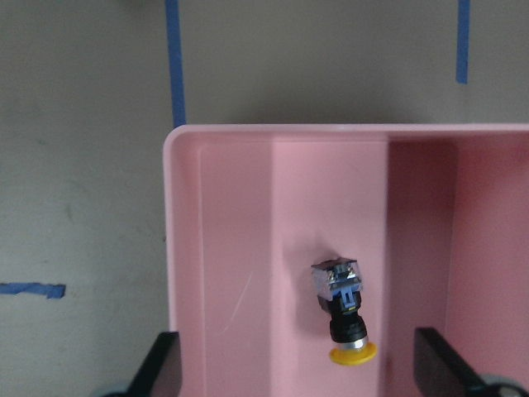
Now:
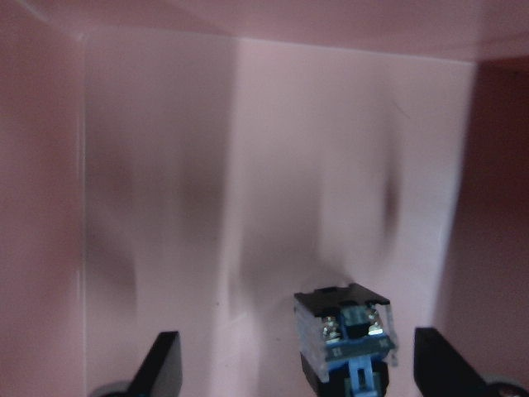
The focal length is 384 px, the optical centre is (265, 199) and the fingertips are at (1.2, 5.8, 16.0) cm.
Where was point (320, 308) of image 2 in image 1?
[325, 267]
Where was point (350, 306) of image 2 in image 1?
[338, 264]
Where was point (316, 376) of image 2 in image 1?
[326, 300]
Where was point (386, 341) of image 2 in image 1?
[357, 279]
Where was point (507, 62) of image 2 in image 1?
[402, 141]
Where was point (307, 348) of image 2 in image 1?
[320, 290]
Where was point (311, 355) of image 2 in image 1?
[322, 291]
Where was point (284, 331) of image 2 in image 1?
[307, 286]
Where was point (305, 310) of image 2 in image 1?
[317, 270]
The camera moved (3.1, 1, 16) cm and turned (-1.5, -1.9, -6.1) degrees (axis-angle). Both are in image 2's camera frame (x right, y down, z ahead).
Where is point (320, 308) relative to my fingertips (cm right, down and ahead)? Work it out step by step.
Match in image 1: (325, 267)
Lens distortion: too large to triangulate
Estimated depth ≈ 14.4 cm
Right of the camera = (x − centre x) × depth / focal length = (320 − 265) × 14.4 / 384 = 2.1 cm
Down from the camera = (y − centre y) × depth / focal length = (308 − 199) × 14.4 / 384 = 4.1 cm
From the fingertips = (right, down, depth) − fingertips = (2.1, 4.1, 14.4) − (1.2, 5.8, 16.0) = (0.9, -1.7, -1.6) cm
Between the fingers? no
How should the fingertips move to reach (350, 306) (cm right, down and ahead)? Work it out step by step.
Match in image 1: (338, 264)
Lens distortion: small
With the camera's turn undone = (338, 264) rotated by (1.5, 1.9, 6.1) degrees = (344, 262)
Shift in y = 262 − 306 = -44 px
Pixels from centre = 262 − 199 = 63 px
Depth = (focal length × move down − pixels from centre × move ahead) / shift = (384 × 1 − 63 × 16) / (-44) = (384 − 1008) / (-44) = -624 / (-44) = 14.2 cm
Right of the camera = (x − centre x) × depth / focal length = (350 − 265) × 14.2 / 384 = 3.1 cm
Down from the camera = (y − centre y) × depth / focal length = (306 − 199) × 14.2 / 384 = 4.0 cm
From the fingertips = (right, down, depth) − fingertips = (3.1, 4.0, 14.2) − (1.2, 5.8, 16.0) = (1.9, -1.8, -1.8) cm
Between the fingers? no
